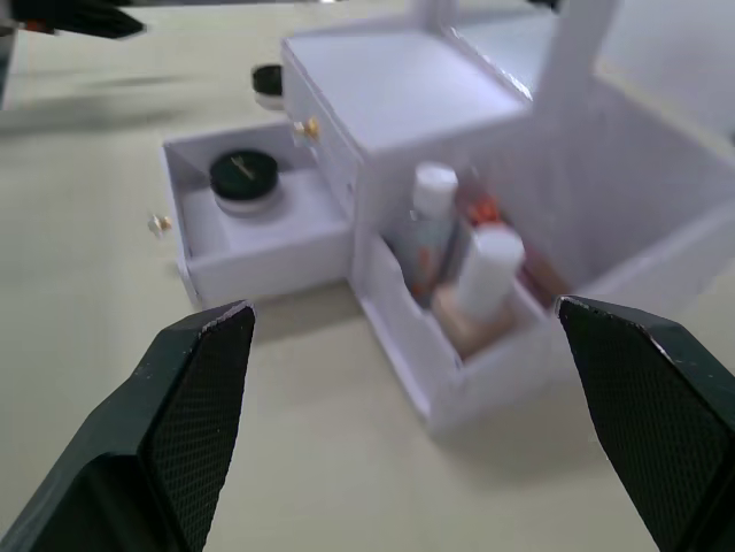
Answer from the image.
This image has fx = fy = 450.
pixel (486,76) depth from viewpoint:
31.9 cm
sensor-to-pixel (518,290) distance:
22.8 cm
range to pixel (337,170):
30.0 cm
pixel (426,174) vs pixel (160,424) closest:
Pixel (160,424)
straight-line distance pixel (486,76) to pixel (518,290):
17.3 cm
pixel (281,191) observed depth:
39.8 cm
camera range to pixel (655,375):
7.0 cm
straight-line distance pixel (655,375) to pixel (160,424):
7.3 cm
